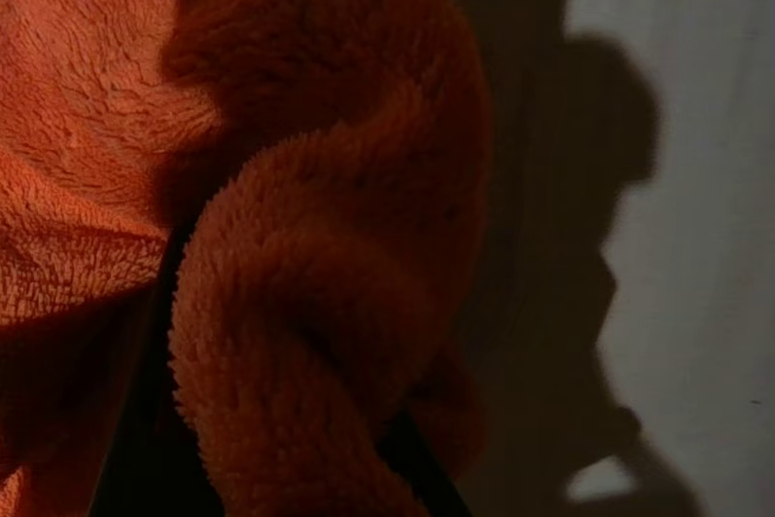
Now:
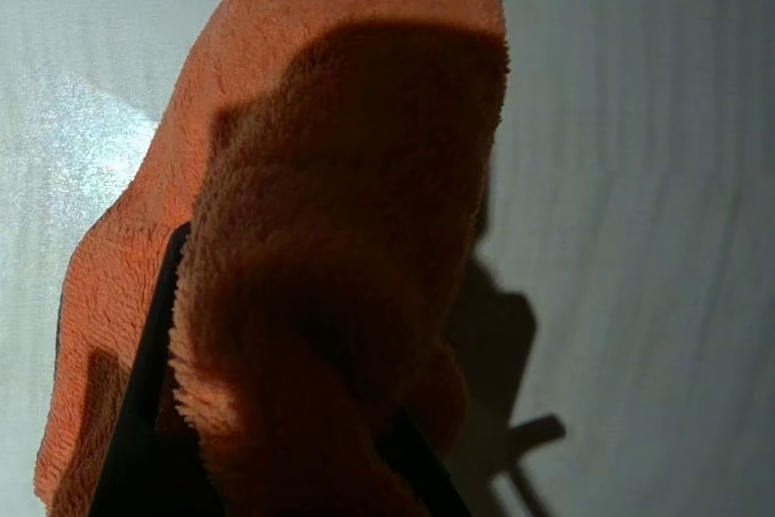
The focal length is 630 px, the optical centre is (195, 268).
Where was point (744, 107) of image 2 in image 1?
out of view
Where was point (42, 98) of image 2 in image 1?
out of view
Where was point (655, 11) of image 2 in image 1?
out of view
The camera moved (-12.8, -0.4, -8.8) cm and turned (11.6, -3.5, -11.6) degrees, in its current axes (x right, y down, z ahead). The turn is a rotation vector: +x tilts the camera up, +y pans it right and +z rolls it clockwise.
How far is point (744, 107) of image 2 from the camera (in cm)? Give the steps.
Match in image 1: out of view, so can't triangulate
Estimated depth: about 20.7 cm
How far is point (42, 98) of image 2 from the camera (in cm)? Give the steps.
Match in image 1: out of view, so can't triangulate
Estimated depth: about 22.7 cm
